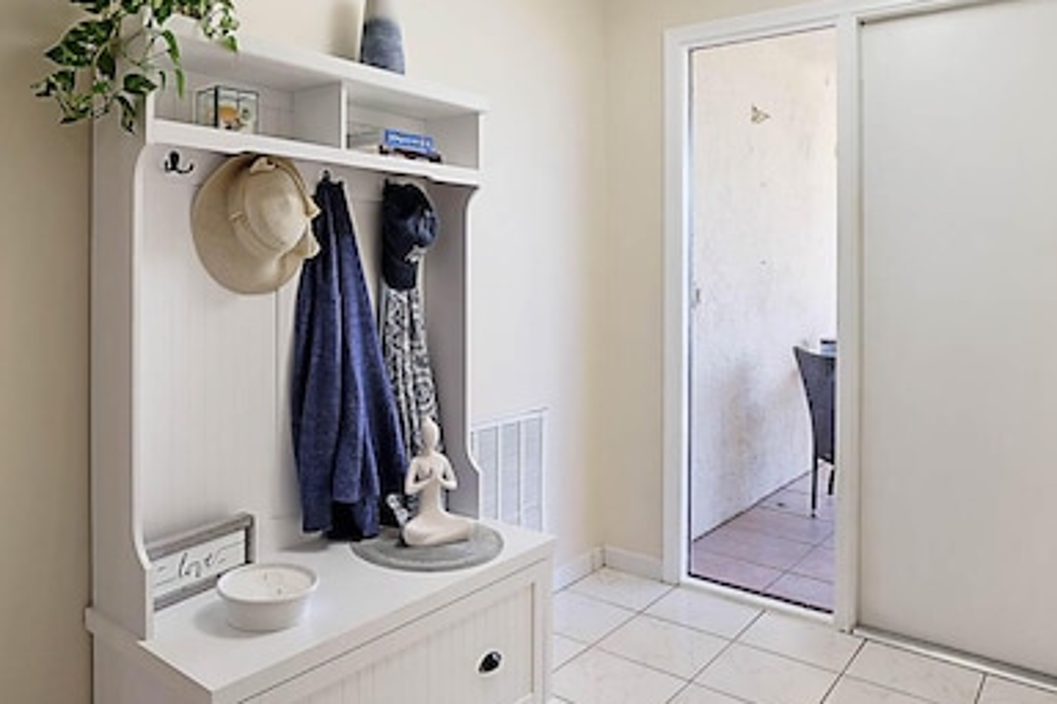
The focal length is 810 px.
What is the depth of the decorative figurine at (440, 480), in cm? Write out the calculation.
Opposite edges: (425, 417), (443, 545)
Real size ≈ 33.4 cm
Apparent size = √((443 − 425)² + (545 − 417)²) = 129 px
Depth = focal length × real size / apparent size = 810 × 33.4 / 129 = 209.7 cm
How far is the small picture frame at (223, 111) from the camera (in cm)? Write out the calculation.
Opposite edges: (194, 108), (259, 108)
Real size ≈ 14.7 cm
Apparent size = 259 − 194 = 65 px
Depth = focal length × real size / apparent size = 810 × 14.7 / 65 = 183.2 cm
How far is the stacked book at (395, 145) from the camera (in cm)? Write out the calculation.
Opposite edges: (348, 136), (440, 152)
Real size ≈ 25.6 cm
Apparent size = √((440 − 348)² + (152 − 136)²) = 93 px
Depth = focal length × real size / apparent size = 810 × 25.6 / 93 = 223.0 cm
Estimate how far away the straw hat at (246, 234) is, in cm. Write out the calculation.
Opposite edges: (253, 154), (253, 296)
Real size ≈ 33.1 cm
Apparent size = 296 − 154 = 142 px
Depth = focal length × real size / apparent size = 810 × 33.1 / 142 = 188.8 cm
